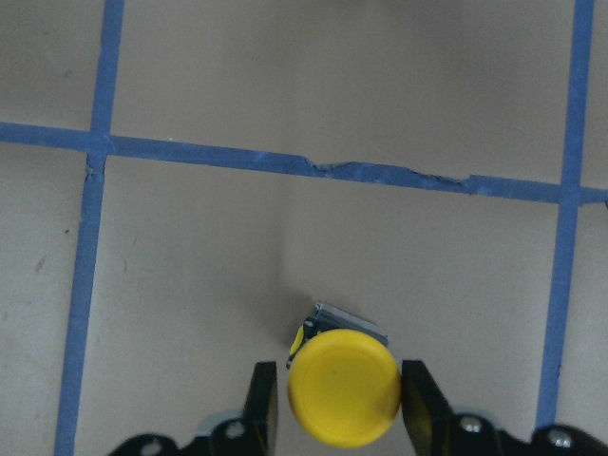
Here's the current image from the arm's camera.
Q: distance left right from fingers to the yellow cap located at (345, 379)? Tell me briefly.
A: Roughly 0.1 centimeters to the right for the yellow cap located at (345, 379).
